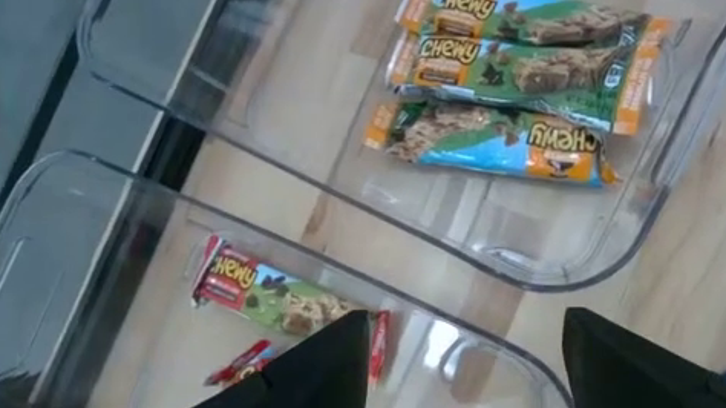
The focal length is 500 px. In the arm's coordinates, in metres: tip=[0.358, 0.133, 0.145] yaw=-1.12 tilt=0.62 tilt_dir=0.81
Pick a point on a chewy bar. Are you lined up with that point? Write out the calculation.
Chewy bar: at (504, 141)
Where the gripper would land if lowered vertically: (518, 351)
Offset right in the picture ≈ -0.001 m
Offset up in the picture ≈ 0.103 m
Picture right, in the arm's axes = (cos(yaw), sin(yaw)) = (cos(-1.12), sin(-1.12)) = (0.436, -0.900)
Picture up, in the arm's axes = (-sin(yaw), cos(yaw)) = (0.900, 0.436)
Move = offset right × picture right + offset up × picture up = -0.001 × (0.436, -0.900) + 0.103 × (0.900, 0.436) = (0.092, 0.046) m
Target = tip + move = (0.358, 0.133) + (0.092, 0.046) = (0.450, 0.179) m
Distance to move = √(0.092² + 0.046²) = 0.103 m
Lined up (within 0.02 m)? 0.103 ≥ 0.02, so no
